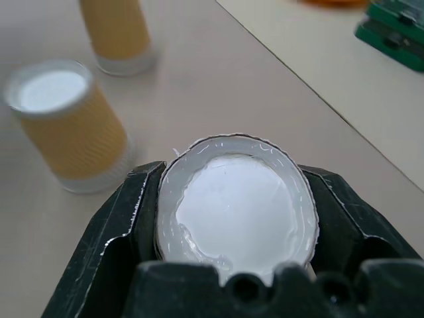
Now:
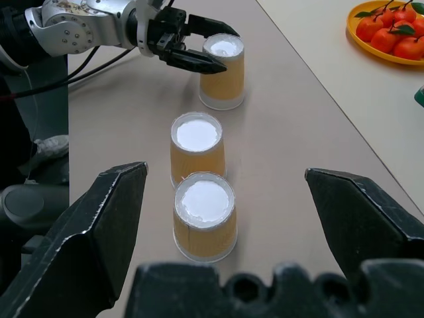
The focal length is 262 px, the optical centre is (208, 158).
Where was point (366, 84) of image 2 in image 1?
[300, 27]
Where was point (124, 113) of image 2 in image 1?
out of view
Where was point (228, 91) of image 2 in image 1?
[126, 45]
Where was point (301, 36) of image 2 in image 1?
out of view
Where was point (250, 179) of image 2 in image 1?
[166, 152]
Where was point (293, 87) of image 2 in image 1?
[217, 39]
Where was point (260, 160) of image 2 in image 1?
[178, 127]
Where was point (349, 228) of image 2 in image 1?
on the gripper
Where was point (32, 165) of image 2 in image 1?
out of view
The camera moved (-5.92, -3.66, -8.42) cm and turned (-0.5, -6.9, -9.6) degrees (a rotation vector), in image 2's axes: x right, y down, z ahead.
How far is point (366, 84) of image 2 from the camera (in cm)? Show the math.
In image 1: (300, 27)
Lens distortion: small
Corrected for the turn = (300, 27) rotated by (0.5, 6.9, 9.6) degrees = (360, 38)
Parallax in y = 38 − 84 = -46 px
Pixels from centre = 38 − 158 = -120 px
Depth = (focal length × move down − pixels from centre × move ahead) ÷ parallax = (262 × (-3.66) − (-120) × (-8.42)) ÷ (-46) = (-958.92 − 1010.4) ÷ (-46) = -1969.32 ÷ (-46) = 42.8 cm
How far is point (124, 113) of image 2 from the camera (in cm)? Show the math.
In image 1: out of view, so can't triangulate
Estimated depth ≈ 37.8 cm
